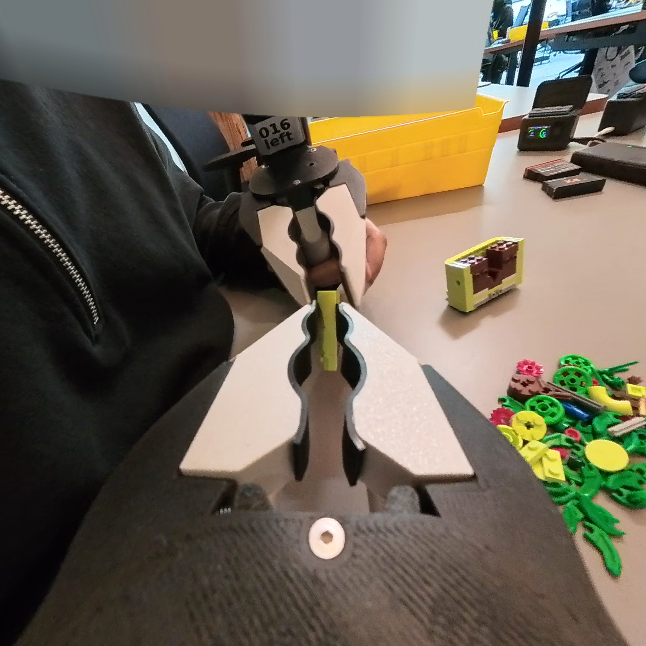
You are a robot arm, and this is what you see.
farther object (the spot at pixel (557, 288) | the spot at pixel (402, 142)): The spot at pixel (402, 142).
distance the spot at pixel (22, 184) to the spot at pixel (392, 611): 229 mm.
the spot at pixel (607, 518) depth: 131 mm.
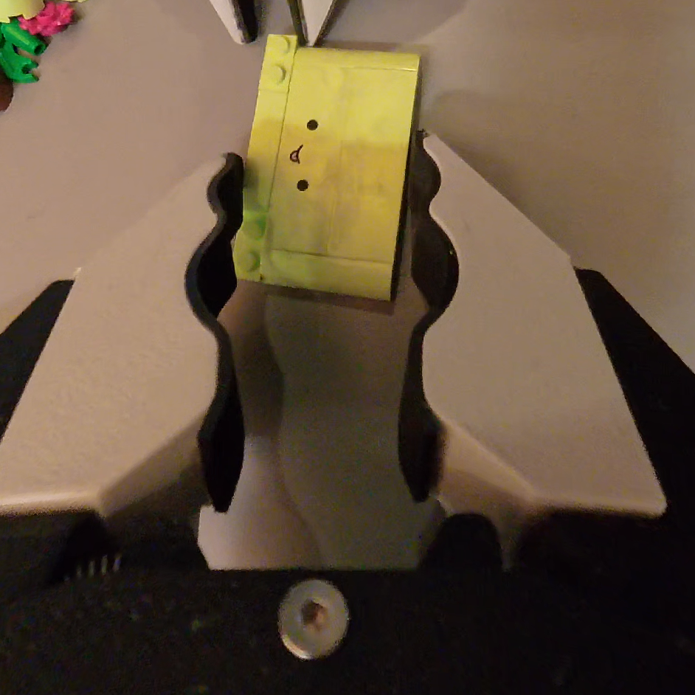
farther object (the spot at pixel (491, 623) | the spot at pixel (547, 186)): The spot at pixel (547, 186).
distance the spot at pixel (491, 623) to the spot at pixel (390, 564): 98 mm.
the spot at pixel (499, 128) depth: 145 mm.
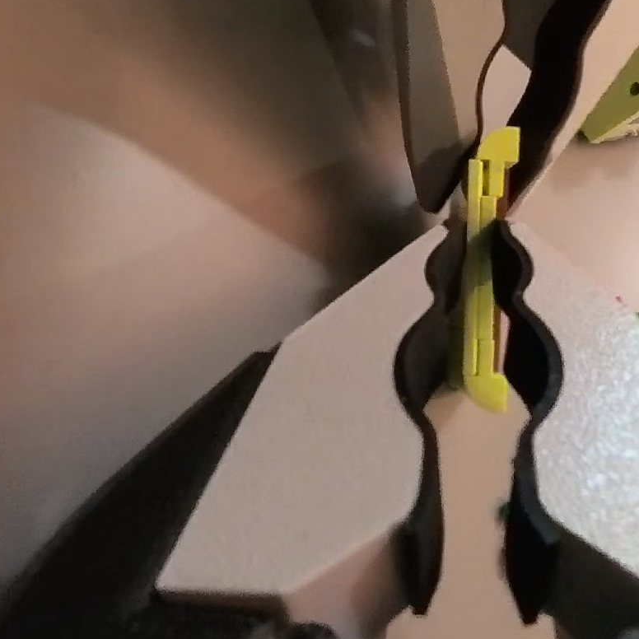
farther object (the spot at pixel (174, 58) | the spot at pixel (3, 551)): The spot at pixel (174, 58).
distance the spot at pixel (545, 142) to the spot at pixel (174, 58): 84 mm.
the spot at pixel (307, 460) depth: 82 mm.
